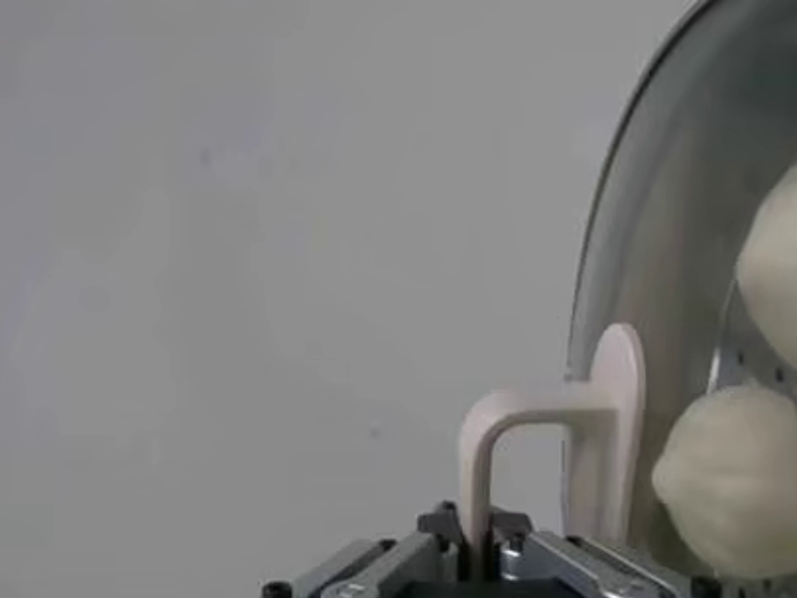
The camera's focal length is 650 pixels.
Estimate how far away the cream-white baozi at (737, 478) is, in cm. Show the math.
True size ≈ 7.2 cm
Opposite edges: (722, 390), (754, 577)
Apparent size = sqrt((754 - 722)^2 + (577 - 390)^2) = 190 px
Depth = focal length * true size / apparent size = 650 * 7.2 / 190 = 24.6 cm
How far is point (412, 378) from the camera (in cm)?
56.1
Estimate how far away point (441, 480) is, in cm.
58.0
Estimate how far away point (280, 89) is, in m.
0.509
